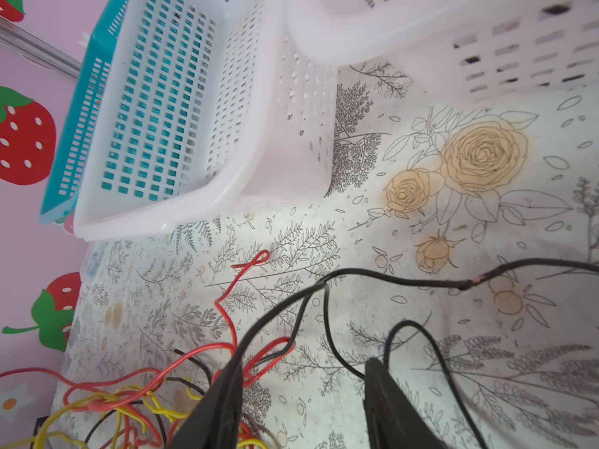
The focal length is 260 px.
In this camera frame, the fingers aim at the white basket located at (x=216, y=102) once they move up.
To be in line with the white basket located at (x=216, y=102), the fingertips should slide 10.7 cm to the left.
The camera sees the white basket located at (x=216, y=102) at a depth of 33.2 cm.
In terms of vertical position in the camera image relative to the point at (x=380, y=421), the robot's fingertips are further up.
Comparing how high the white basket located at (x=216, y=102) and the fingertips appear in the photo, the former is higher.
